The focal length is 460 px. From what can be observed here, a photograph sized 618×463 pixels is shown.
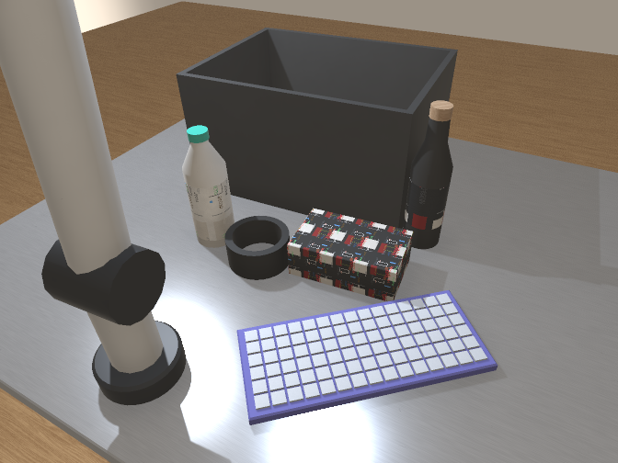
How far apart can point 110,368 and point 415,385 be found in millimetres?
354

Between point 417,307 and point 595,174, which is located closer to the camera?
point 417,307

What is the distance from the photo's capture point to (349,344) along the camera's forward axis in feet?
1.904

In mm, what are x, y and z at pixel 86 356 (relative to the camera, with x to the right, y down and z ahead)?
(-284, 161, 596)

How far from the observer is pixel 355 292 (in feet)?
2.207

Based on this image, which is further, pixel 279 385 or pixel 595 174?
pixel 595 174

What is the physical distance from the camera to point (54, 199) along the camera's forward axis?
0.398 meters

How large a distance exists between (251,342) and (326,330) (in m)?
0.096

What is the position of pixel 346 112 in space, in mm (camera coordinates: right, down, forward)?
(54, -173, 673)

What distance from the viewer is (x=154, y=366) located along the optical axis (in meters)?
0.541

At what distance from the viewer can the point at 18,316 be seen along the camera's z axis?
652 mm

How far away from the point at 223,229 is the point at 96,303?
0.320 meters

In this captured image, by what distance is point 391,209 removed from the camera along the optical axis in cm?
73.8

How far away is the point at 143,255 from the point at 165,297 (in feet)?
0.759

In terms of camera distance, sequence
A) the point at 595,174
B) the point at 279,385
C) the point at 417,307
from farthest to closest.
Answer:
the point at 595,174 > the point at 417,307 > the point at 279,385

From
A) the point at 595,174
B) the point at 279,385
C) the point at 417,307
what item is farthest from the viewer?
the point at 595,174

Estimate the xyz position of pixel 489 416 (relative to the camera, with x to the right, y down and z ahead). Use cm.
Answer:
(20.3, 20.8, 52.0)

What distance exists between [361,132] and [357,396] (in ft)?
1.203

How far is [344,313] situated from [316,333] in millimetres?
50

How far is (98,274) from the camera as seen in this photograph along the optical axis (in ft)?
1.428

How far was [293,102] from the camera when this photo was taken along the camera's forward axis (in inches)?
27.64

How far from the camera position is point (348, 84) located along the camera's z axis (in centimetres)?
96.2
